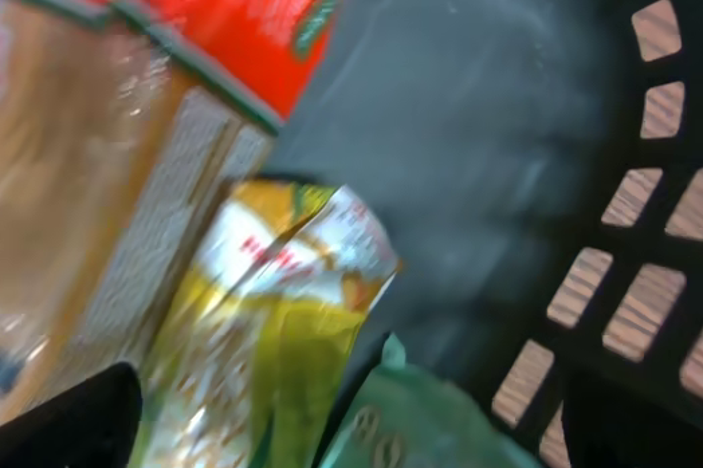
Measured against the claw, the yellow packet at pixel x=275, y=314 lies left.
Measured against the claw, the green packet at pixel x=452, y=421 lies right.
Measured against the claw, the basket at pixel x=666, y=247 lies right.
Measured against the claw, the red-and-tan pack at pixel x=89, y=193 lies left.
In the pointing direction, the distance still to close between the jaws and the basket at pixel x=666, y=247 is 38 millimeters.
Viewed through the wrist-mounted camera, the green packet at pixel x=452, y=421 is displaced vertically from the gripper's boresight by 39 millimeters down.
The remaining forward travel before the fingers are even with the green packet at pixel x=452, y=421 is 24 millimeters.
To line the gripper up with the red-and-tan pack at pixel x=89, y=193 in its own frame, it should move 60 millimeters left and 36 millimeters up.
